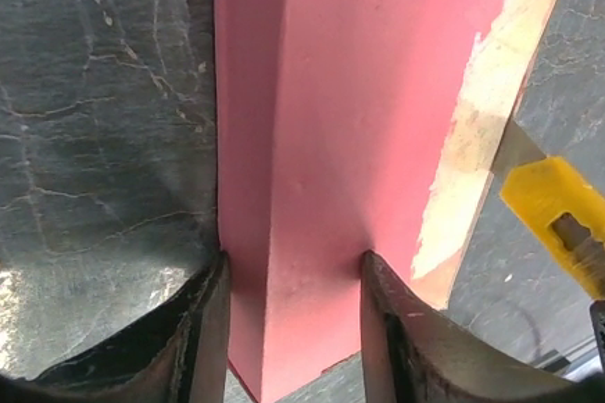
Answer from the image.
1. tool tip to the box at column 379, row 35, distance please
7 cm
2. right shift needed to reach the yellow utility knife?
yes
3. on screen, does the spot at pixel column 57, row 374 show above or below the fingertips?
below
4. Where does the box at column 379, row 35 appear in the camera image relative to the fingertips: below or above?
above
